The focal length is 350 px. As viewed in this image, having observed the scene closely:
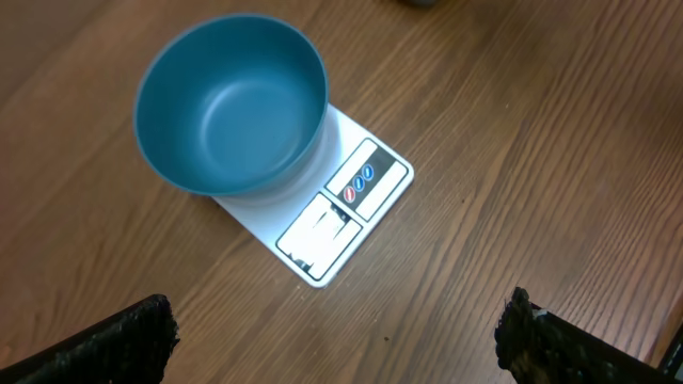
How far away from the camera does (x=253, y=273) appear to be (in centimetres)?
34.6

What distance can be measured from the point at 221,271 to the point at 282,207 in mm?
92

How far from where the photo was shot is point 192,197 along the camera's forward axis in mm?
376

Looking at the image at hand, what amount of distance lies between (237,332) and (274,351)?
0.041 meters

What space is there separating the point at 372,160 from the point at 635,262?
0.258 metres

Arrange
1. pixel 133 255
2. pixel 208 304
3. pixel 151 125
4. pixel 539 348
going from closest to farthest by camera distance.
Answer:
pixel 539 348 → pixel 151 125 → pixel 208 304 → pixel 133 255

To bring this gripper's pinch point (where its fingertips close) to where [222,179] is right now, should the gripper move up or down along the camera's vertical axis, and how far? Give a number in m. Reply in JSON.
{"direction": "up", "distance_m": 0.046}

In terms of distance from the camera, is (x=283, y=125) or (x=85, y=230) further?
(x=85, y=230)

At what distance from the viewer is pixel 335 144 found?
1.153 feet

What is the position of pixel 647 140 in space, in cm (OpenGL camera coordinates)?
(30.3, 5.2, -34.2)

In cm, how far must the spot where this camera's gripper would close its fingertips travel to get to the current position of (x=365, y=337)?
24.6

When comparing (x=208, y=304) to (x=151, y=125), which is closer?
(x=151, y=125)

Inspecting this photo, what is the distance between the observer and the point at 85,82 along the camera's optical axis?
1.431 feet

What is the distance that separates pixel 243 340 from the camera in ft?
1.080

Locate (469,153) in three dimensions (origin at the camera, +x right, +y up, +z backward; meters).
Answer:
(0.130, 0.041, -0.357)

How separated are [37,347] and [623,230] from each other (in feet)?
1.921

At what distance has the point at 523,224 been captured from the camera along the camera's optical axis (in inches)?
13.07

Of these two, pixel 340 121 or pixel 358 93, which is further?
pixel 358 93

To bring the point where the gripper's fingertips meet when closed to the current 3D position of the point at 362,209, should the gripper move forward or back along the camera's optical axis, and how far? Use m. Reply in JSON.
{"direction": "forward", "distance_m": 0.241}

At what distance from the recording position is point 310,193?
0.342 m

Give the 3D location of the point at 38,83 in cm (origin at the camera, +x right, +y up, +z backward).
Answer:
(-39.3, 14.1, -44.4)

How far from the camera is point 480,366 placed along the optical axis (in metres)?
0.303

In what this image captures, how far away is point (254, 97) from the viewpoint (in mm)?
356

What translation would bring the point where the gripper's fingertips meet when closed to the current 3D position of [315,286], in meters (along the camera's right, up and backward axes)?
(-0.025, -0.054, -0.228)

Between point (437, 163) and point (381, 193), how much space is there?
0.069 meters

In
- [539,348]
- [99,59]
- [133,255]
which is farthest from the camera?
[99,59]

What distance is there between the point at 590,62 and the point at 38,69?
26.43 inches
